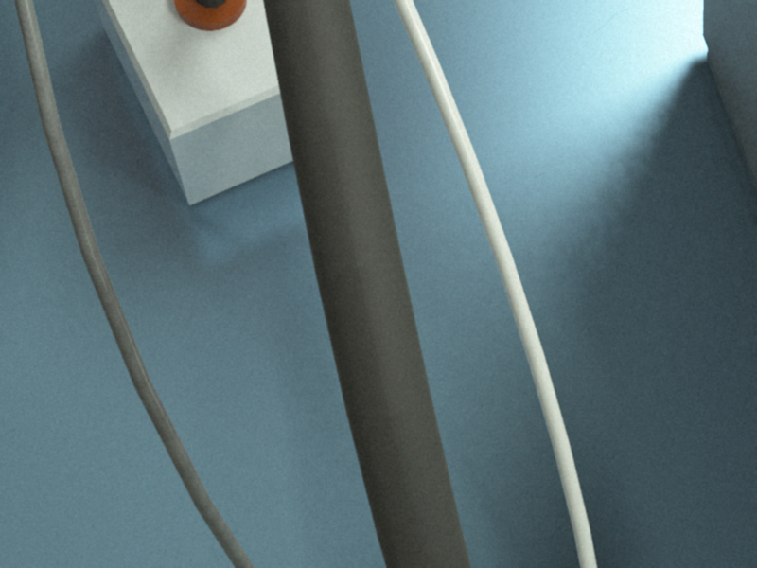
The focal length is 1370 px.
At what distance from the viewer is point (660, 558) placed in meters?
0.49

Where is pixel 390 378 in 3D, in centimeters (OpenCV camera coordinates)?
(0.2, 1.4, 20.2)

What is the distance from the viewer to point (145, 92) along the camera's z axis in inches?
19.50

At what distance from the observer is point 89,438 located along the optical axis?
505mm

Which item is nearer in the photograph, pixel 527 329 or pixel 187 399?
pixel 527 329

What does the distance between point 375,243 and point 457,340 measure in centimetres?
32.1

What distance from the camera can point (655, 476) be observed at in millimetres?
501

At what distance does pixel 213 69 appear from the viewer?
490 mm

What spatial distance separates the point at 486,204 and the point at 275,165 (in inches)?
6.82

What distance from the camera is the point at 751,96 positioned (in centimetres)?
48.9

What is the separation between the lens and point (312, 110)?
20.2 cm

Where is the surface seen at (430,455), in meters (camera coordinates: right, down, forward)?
(0.008, 0.026, 0.207)

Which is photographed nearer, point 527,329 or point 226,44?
point 527,329

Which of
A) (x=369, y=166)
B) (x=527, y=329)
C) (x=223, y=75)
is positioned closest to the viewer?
(x=369, y=166)

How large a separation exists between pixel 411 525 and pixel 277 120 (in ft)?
1.04

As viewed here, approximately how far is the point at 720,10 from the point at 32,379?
0.29 metres

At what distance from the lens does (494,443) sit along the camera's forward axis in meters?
0.51

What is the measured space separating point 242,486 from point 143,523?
0.124ft

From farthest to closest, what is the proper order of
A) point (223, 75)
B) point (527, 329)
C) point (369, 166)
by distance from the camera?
point (223, 75)
point (527, 329)
point (369, 166)

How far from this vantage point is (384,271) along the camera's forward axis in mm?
201

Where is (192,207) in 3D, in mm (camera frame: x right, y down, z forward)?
(-73, -30, 538)

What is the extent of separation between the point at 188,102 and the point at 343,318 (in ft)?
0.98
